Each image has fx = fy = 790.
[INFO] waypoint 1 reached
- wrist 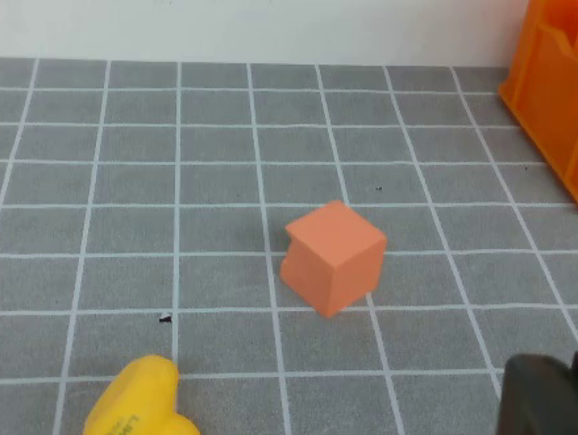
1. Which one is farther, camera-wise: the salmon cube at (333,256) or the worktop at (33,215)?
The worktop
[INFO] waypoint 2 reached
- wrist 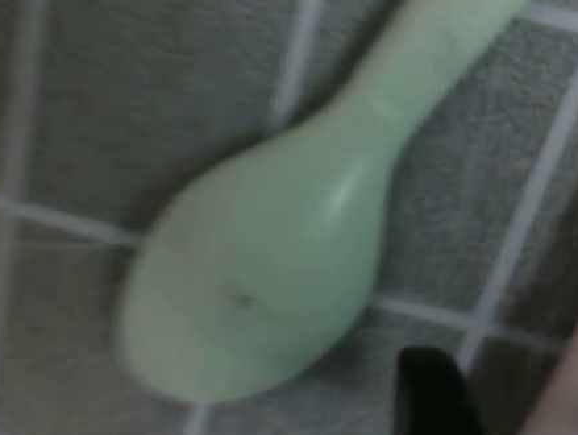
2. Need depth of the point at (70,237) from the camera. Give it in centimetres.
13.2 cm
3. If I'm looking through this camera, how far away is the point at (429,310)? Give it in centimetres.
13.0 cm
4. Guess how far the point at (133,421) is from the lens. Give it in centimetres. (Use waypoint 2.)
14.6 cm
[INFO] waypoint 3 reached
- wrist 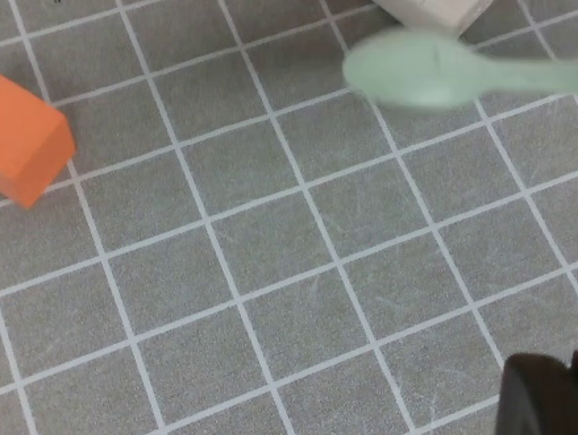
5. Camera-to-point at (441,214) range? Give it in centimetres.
39.5 cm
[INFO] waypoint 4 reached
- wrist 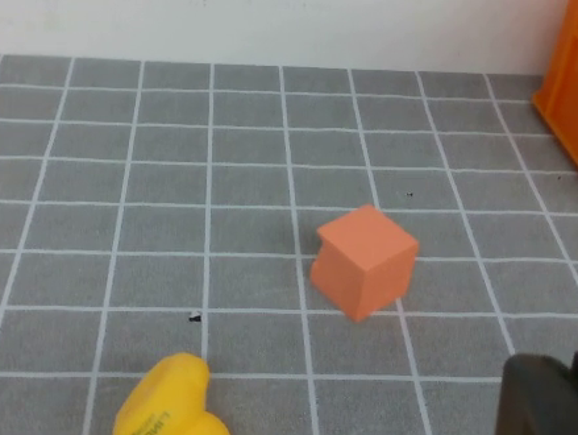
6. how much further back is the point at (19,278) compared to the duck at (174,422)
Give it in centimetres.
10.0 cm
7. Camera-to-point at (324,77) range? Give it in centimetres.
57.8 cm
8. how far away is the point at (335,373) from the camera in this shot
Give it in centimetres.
38.3 cm
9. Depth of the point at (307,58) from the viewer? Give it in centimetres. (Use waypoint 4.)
57.5 cm
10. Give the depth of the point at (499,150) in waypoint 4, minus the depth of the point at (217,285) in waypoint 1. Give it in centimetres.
11.9 cm
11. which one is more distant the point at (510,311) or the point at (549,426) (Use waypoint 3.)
The point at (510,311)
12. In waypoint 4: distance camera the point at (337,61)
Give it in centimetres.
57.7 cm
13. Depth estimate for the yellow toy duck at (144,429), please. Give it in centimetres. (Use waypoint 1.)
29.8 cm
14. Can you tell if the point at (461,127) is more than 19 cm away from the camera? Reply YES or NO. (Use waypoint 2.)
NO
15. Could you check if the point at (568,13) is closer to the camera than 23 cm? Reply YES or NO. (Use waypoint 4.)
NO
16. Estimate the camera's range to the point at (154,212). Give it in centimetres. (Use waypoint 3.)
37.9 cm
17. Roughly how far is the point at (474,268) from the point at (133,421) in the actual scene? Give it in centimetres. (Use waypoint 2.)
6.8 cm
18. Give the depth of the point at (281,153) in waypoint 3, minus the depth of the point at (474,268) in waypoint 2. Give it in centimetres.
27.2 cm
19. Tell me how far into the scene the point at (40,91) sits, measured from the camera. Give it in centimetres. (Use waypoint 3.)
39.0 cm
